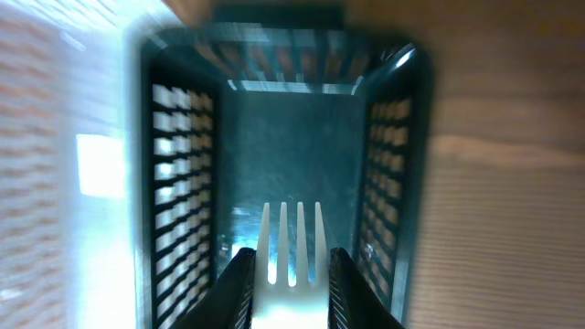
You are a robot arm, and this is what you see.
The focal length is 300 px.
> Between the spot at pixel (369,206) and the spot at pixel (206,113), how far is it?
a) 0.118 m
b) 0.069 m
a)
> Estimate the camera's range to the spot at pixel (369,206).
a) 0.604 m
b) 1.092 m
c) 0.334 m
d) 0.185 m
d)
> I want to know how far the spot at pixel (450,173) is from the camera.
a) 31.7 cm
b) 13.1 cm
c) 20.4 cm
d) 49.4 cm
c)
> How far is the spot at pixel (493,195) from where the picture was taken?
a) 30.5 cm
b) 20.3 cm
b)
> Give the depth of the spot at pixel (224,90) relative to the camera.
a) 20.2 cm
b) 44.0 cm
a)
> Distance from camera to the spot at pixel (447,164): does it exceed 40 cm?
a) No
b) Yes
a)
